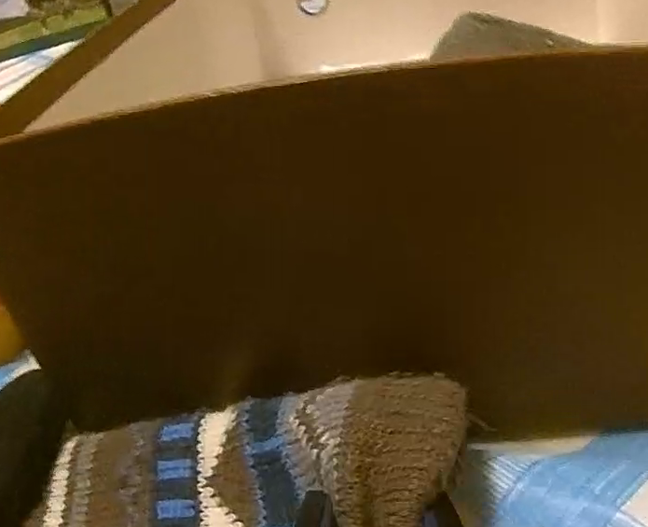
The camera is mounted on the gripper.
**Question:** The point at column 241, row 261 and the point at column 451, row 46: distance, in meters? Digits only.
**Answer:** 0.191

**Question:** Compared with the point at column 585, row 182, is the point at column 241, row 261 closer to the camera?
**Answer:** No

**Question:** Where along the depth axis is the point at column 451, row 46, counting from the camera, in meters? Digits only.
**Answer:** 0.314

